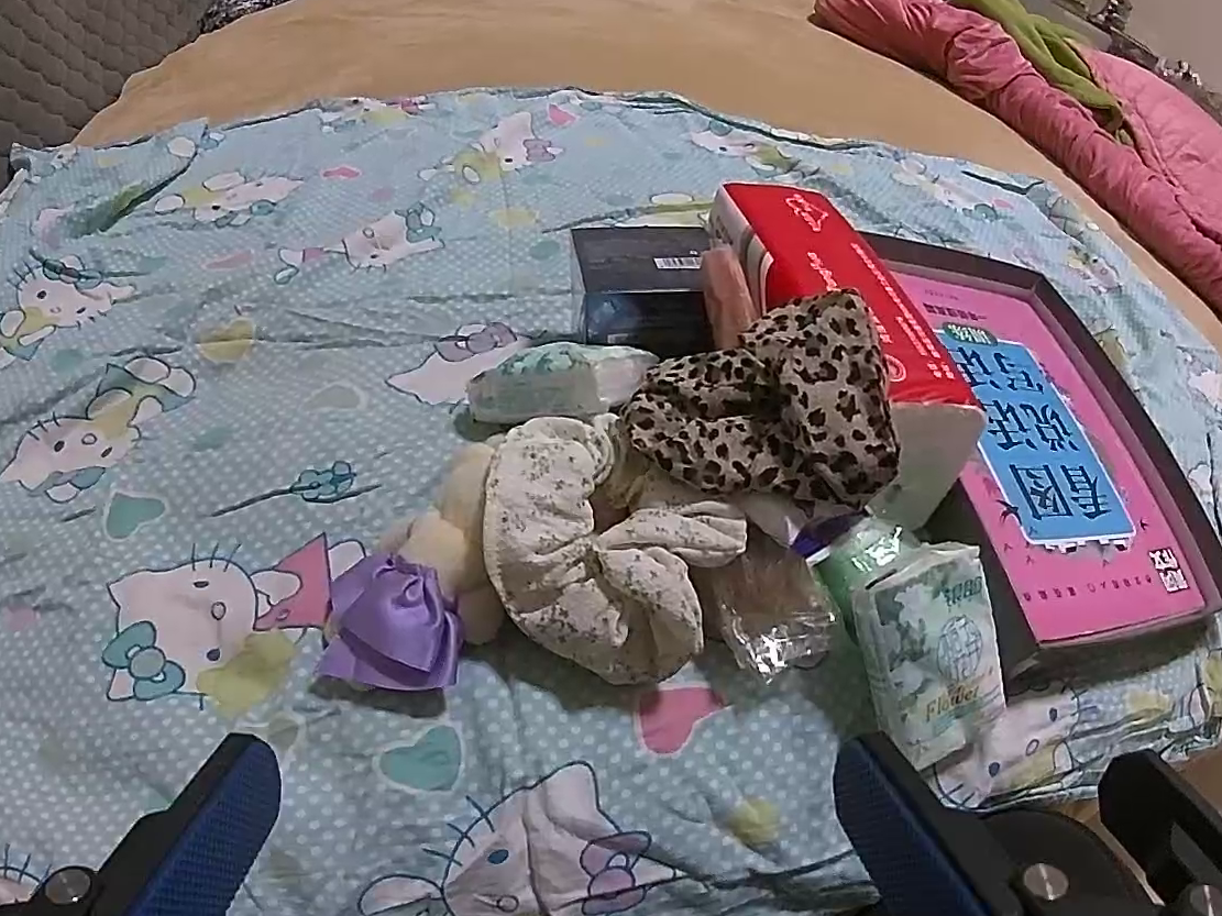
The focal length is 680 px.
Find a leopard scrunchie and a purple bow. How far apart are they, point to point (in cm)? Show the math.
Leopard scrunchie: pixel (773, 415), depth ≈ 23.7 cm
Purple bow: pixel (394, 625), depth ≈ 22.4 cm
Offset across the image ≈ 15.4 cm
Depth offset = 23.7 - 22.4 = 1.3 cm
Total distance = sqrt(offset across the image^2 + depth offset^2) = sqrt(15.4^2 + 1.3^2) = 15.5 cm
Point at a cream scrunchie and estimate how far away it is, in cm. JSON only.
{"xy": [589, 569], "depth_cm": 22.6}
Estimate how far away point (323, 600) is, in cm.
26.1
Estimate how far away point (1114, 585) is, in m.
0.285
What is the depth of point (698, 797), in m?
0.229
